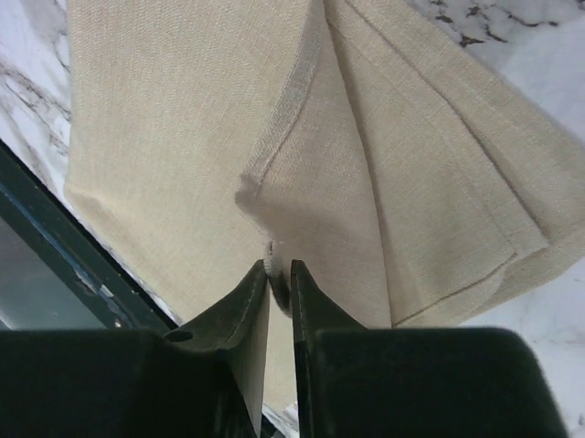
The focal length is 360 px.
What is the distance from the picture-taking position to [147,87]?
197 mm

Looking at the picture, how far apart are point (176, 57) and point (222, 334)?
15.5 centimetres

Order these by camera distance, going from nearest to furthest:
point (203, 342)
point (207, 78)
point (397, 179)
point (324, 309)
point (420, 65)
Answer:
point (203, 342) < point (324, 309) < point (420, 65) < point (397, 179) < point (207, 78)

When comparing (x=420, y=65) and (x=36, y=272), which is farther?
(x=36, y=272)

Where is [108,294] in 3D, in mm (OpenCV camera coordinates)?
(-204, 80, 389)

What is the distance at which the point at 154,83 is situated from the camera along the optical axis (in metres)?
0.194

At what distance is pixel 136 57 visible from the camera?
18.7 cm

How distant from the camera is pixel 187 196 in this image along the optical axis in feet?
0.766

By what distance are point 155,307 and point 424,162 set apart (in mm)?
297

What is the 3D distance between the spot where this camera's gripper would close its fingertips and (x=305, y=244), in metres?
0.017

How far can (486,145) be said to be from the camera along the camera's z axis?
0.132m

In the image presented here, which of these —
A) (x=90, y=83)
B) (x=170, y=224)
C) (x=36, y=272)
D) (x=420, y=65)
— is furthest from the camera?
(x=36, y=272)

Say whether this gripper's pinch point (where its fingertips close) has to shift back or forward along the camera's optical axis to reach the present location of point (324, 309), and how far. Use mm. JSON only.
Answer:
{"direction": "back", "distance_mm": 57}

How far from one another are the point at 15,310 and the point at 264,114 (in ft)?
2.333

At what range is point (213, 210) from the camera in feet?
0.747

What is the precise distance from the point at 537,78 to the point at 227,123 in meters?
0.135

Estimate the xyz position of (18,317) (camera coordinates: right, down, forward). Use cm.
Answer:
(-50.8, 17.7, 65.2)

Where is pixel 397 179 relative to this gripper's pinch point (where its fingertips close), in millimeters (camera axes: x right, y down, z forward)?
(50, -38, 7)

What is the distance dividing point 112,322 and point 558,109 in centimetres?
45.0

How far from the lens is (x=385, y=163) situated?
0.155m

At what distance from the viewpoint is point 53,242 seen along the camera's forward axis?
1.273 feet

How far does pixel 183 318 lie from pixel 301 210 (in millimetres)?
220

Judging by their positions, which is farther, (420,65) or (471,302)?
(471,302)

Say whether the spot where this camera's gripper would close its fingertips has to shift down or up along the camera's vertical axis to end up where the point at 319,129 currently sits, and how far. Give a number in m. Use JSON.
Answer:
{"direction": "up", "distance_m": 0.057}

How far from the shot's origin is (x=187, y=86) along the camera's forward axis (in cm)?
18.7

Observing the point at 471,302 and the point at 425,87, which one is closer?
the point at 425,87

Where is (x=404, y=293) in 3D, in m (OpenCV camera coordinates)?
(0.057, 0.038, 0.186)
